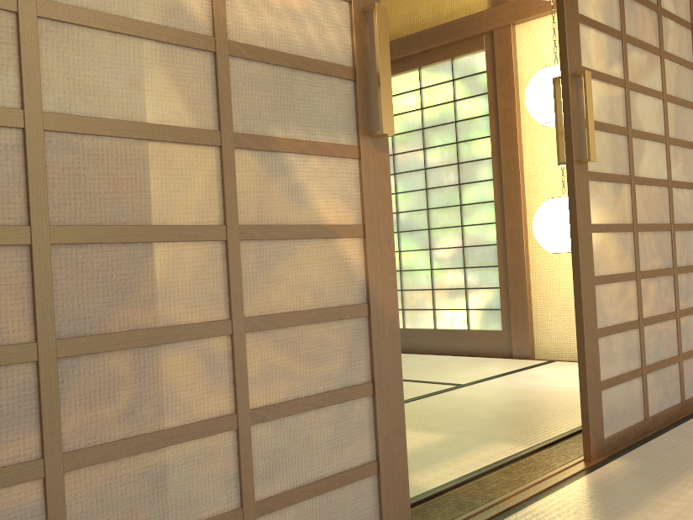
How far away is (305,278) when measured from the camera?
5.17 feet

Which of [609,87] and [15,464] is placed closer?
[15,464]

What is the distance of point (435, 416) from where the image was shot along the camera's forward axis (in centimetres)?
329

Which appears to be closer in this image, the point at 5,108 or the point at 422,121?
the point at 5,108

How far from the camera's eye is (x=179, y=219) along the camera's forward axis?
4.46 feet

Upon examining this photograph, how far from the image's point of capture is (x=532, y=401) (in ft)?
11.4

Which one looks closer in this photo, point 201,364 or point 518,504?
point 201,364

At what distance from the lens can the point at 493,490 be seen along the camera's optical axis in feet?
7.31

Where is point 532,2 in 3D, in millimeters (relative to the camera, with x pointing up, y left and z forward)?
(1662, -1197, 4787)

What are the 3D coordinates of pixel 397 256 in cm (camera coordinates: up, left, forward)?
(3, -40, 577)

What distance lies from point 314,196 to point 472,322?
387 centimetres

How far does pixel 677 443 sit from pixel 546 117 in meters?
2.02

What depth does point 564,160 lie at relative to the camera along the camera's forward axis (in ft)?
8.32

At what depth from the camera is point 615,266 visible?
266 centimetres

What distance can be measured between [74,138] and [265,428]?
0.66 m

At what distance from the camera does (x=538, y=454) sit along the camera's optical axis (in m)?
2.60

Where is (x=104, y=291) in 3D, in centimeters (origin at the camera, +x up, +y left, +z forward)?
(-5, 40, 125)

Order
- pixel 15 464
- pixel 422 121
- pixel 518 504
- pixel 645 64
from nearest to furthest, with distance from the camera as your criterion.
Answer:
pixel 15 464 → pixel 518 504 → pixel 645 64 → pixel 422 121

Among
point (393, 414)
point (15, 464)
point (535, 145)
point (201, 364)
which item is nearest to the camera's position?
point (15, 464)

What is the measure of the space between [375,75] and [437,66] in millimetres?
3862

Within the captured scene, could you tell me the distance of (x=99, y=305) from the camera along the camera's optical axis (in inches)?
48.9

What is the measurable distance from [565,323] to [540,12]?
6.57 ft

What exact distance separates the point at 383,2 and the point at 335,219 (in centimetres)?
453
